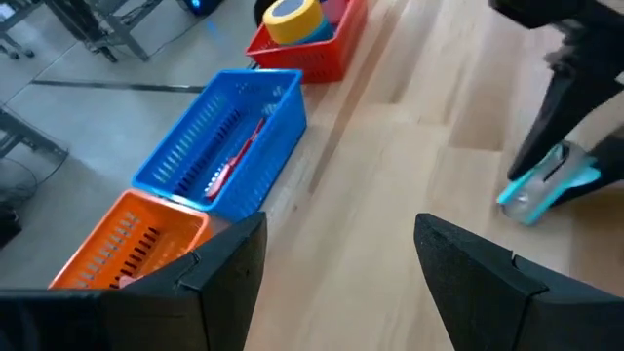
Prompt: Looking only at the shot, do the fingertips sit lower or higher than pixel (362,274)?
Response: The fingertips are higher in the shot.

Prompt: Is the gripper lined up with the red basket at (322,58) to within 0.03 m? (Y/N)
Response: N

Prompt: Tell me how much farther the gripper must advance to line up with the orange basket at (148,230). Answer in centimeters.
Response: 16.1 cm in the pointing direction.

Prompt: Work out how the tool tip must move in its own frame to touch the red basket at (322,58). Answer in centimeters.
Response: In the gripper's frame, the offset from the fingertips to the red basket at (322,58) is 0.3 cm to the left, 6.2 cm up and 25.4 cm forward.

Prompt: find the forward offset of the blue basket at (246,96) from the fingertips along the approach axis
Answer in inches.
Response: 10.2 in in the pointing direction.

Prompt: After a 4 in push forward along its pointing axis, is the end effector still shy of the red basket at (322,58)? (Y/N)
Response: Y

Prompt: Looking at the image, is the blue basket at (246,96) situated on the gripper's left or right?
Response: The answer is left.

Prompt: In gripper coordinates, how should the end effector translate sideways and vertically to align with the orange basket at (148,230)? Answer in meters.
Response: Move the gripper 0.165 m to the left and 0.090 m down.

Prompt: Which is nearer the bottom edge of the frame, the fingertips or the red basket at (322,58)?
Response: The fingertips are nearer the bottom of the frame than the red basket at (322,58).

